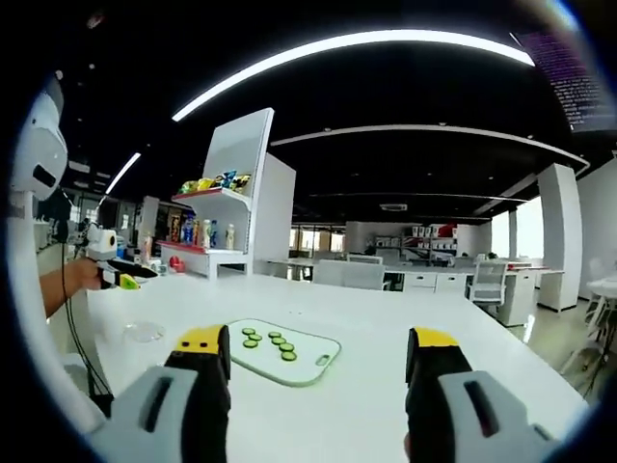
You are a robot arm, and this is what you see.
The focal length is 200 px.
Query: From the camera, how far is the spot at (251, 335)? I need it in inches. Leave out the unit.
Result: 16.1
Query: From the camera, how far is the spot at (485, 207)? I need it in inches. Leave out the unit.
Result: 177.9
Query: From the camera, how far is the cutting board near (285, 351)? I need it in inches. Leave out the unit.
Result: 14.3
Query: From the camera, how far is the spot at (327, 303)? I need it in inches. Leave out the unit.
Result: 31.8
Query: From the camera, how far is the spot at (401, 298)? I need it in inches. Leave out the unit.
Result: 35.5
Query: From the camera, how far is the spot at (285, 191)? I need it in inches. Leave out the unit.
Result: 146.7
